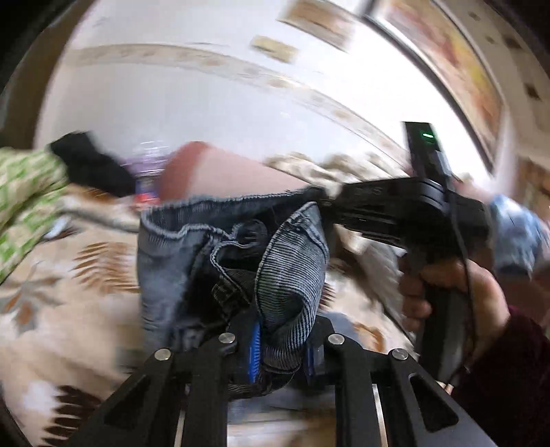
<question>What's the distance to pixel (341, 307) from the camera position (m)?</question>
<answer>about 0.447 m</answer>
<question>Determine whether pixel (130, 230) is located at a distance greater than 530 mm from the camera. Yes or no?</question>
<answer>no</answer>
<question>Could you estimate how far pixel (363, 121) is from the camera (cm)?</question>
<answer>about 80.5 cm</answer>
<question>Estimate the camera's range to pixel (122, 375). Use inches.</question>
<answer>about 5.8 in</answer>
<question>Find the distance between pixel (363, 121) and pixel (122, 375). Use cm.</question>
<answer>about 111.8 cm</answer>
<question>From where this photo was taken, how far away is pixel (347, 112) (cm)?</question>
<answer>about 77.1 cm</answer>
